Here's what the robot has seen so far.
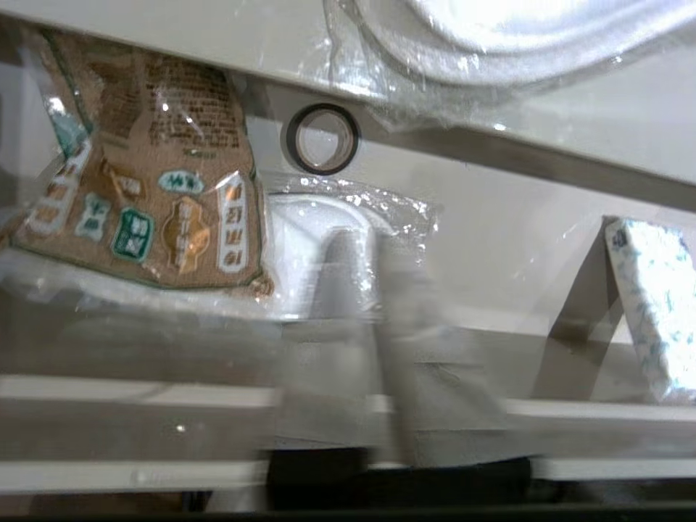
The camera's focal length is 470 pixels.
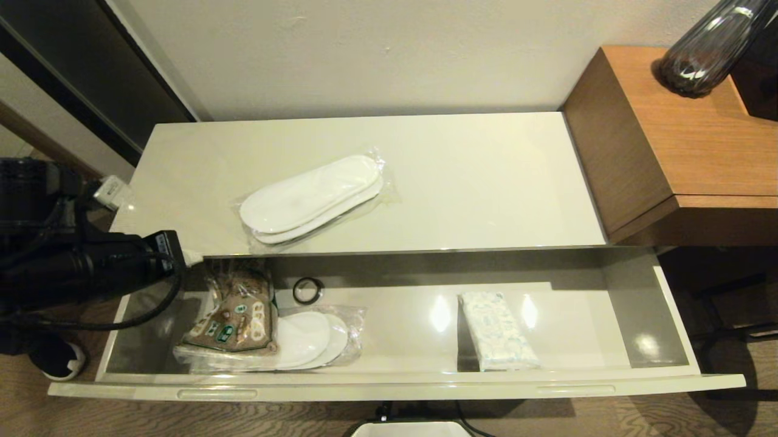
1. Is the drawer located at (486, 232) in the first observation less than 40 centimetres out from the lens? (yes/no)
no
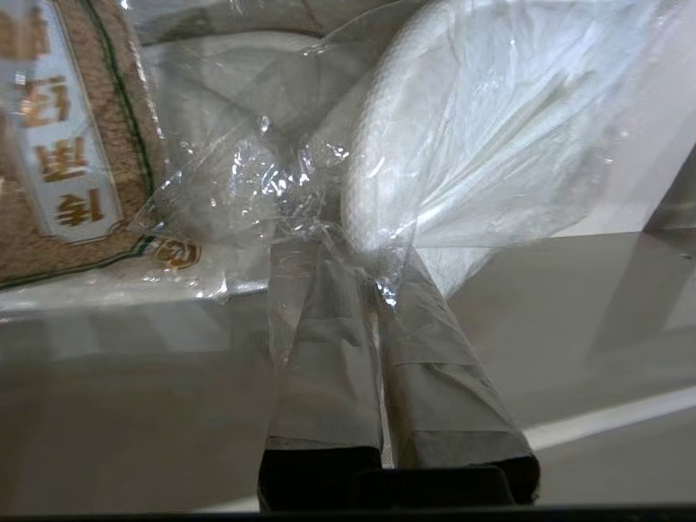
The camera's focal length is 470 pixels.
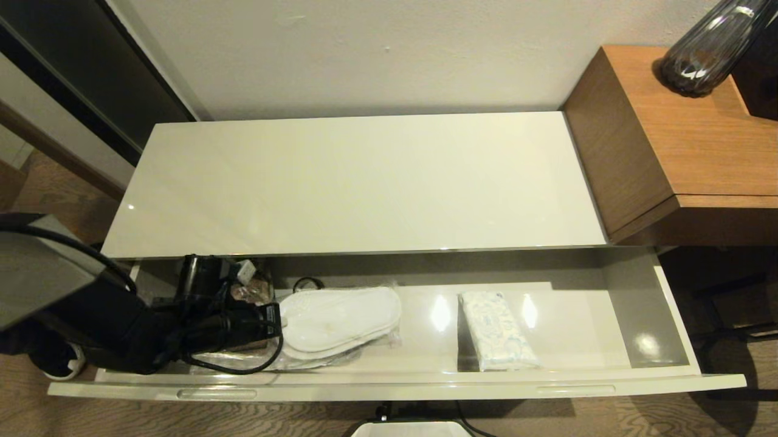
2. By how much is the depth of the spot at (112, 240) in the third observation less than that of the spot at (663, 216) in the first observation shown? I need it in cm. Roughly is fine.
44
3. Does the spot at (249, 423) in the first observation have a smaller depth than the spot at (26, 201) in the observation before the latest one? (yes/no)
no
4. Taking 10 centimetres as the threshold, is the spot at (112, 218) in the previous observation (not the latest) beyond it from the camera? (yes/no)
yes
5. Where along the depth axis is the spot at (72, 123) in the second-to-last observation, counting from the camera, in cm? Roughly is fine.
16
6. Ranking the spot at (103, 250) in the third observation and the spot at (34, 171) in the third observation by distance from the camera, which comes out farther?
spot at (103, 250) in the third observation
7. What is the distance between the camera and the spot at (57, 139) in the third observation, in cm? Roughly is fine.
15
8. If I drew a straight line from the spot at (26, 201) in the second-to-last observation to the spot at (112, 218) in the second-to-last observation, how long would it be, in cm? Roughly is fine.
3
